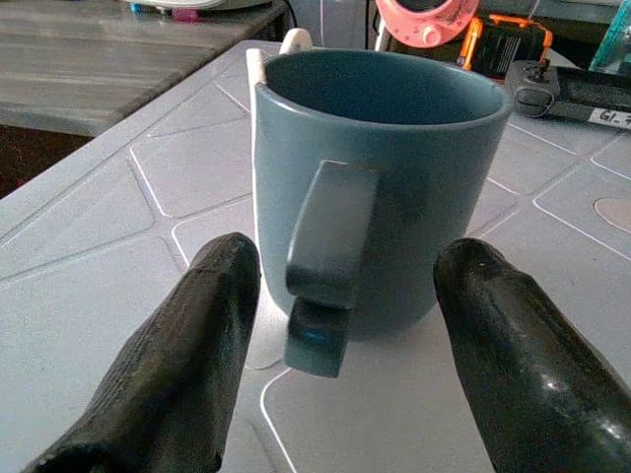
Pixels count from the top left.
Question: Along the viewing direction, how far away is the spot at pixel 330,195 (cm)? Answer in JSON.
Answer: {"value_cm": 9.1}

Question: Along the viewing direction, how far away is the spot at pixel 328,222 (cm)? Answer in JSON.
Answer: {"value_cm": 8.6}

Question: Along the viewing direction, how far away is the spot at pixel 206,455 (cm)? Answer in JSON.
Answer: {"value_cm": 6.5}

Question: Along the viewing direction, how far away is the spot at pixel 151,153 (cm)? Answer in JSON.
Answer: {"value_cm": 27.1}

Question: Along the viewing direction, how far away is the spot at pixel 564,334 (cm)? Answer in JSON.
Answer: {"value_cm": 6.2}

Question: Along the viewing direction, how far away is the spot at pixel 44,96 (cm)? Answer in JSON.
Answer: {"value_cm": 34.1}

